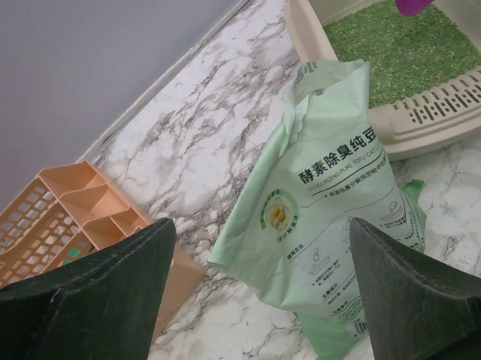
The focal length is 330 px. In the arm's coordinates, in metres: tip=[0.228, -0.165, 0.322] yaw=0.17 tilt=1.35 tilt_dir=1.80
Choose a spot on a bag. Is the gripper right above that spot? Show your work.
Bag: at (322, 181)
Going straight down, the gripper lands at: (324, 287)
Gap right in the image ≈ 0.014 m
Gap up in the image ≈ 0.079 m
Image right, in the arm's axes = (cos(yaw), sin(yaw)) = (cos(0.17), sin(0.17)) = (0.986, 0.169)
Image up, in the arm's axes = (-sin(yaw), cos(yaw)) = (-0.169, 0.986)
Move = gap right × image right + gap up × image up = 0.014 × (0.986, 0.169) + 0.079 × (-0.169, 0.986) = (0.000, 0.080) m
Goal = tip + move = (0.228, -0.165) + (0.000, 0.080) = (0.228, -0.085) m
Length of the move = √(0.000² + 0.080²) = 0.080 m
Lined up (within 0.02 m)? 0.080 ≥ 0.02, so no
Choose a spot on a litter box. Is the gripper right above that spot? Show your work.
Litter box: at (421, 123)
Going straight down, the gripper lands at: (324, 287)
Gap right in the image ≈ 0.124 m
Gap up in the image ≈ 0.186 m
Image right, in the arm's axes = (cos(yaw), sin(yaw)) = (cos(0.17), sin(0.17)) = (0.986, 0.169)
Image up, in the arm's axes = (-sin(yaw), cos(yaw)) = (-0.169, 0.986)
Move = gap right × image right + gap up × image up = 0.124 × (0.986, 0.169) + 0.186 × (-0.169, 0.986) = (0.091, 0.204) m
Goal = tip + move = (0.228, -0.165) + (0.091, 0.204) = (0.319, 0.039) m
Length of the move = √(0.091² + 0.204²) = 0.223 m
Lined up (within 0.02 m)? 0.223 ≥ 0.02, so no
